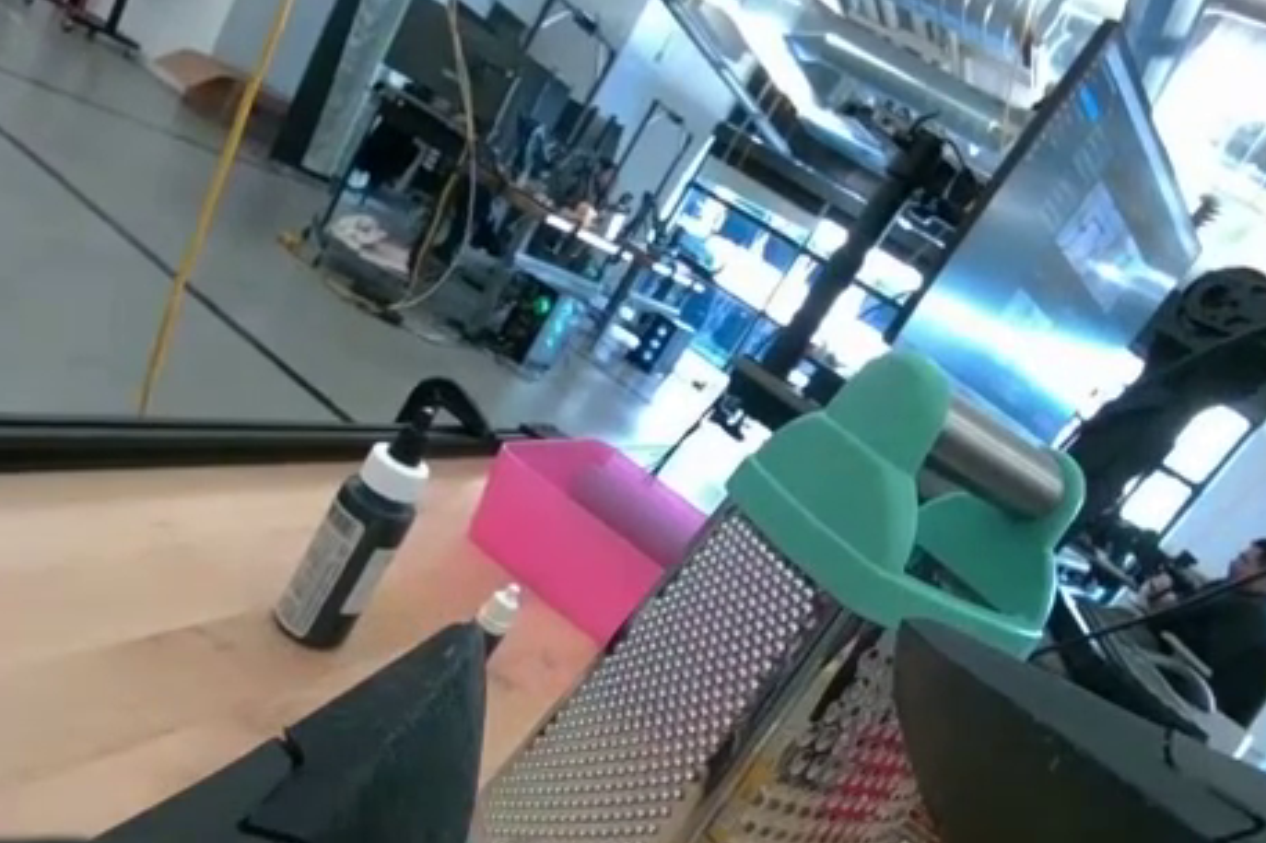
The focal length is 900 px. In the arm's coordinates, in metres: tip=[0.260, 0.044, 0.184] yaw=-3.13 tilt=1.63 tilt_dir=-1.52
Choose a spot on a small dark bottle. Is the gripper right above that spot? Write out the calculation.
Small dark bottle: pixel (352, 551)
Where the gripper would land: below the image
Gap right in the image ≈ -0.058 m
Gap up in the image ≈ 0.264 m
Image right, in the arm's axes = (cos(yaw), sin(yaw)) = (cos(-3.13), sin(-3.13)) = (-1.000, -0.012)
Image up, in the arm's axes = (-sin(yaw), cos(yaw)) = (0.012, -1.000)
Move = gap right · image right + gap up · image up = -0.058 · (-1.000, -0.012) + 0.264 · (0.012, -1.000) = (0.061, -0.263) m
New position = tip + move = (0.260, 0.044) + (0.061, -0.263) = (0.321, -0.219) m
Length of the move = √(0.061² + (-0.263)²) = 0.270 m
Lined up (within 0.02 m)? 0.270 ≥ 0.02, so no
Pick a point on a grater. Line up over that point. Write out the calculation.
Grater: pixel (695, 808)
Where the gripper would land: below the image
Gap right in the image ≈ 0.078 m
Gap up in the image ≈ 0.135 m
Image right, in the arm's axes = (cos(yaw), sin(yaw)) = (cos(-3.13), sin(-3.13)) = (-1.000, -0.012)
Image up, in the arm's axes = (-sin(yaw), cos(yaw)) = (0.012, -1.000)
Move = gap right · image right + gap up · image up = 0.078 · (-1.000, -0.012) + 0.135 · (0.012, -1.000) = (-0.076, -0.136) m
New position = tip + move = (0.260, 0.044) + (-0.076, -0.136) = (0.184, -0.092) m
Length of the move = √((-0.076)² + (-0.136)²) = 0.156 m
Lined up to begin with (within 0.02 m)? 0.156 ≥ 0.02, so no
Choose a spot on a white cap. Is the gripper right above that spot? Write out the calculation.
White cap: pixel (504, 612)
Where the gripper would land: below the image
Gap right in the image ≈ 0.020 m
Gap up in the image ≈ 0.327 m
Image right, in the arm's axes = (cos(yaw), sin(yaw)) = (cos(-3.13), sin(-3.13)) = (-1.000, -0.012)
Image up, in the arm's axes = (-sin(yaw), cos(yaw)) = (0.012, -1.000)
Move = gap right · image right + gap up · image up = 0.020 · (-1.000, -0.012) + 0.327 · (0.012, -1.000) = (-0.016, -0.327) m
New position = tip + move = (0.260, 0.044) + (-0.016, -0.327) = (0.244, -0.283) m
Length of the move = √((-0.016)² + (-0.327)²) = 0.327 m
Lined up (within 0.02 m)? 0.327 ≥ 0.02, so no
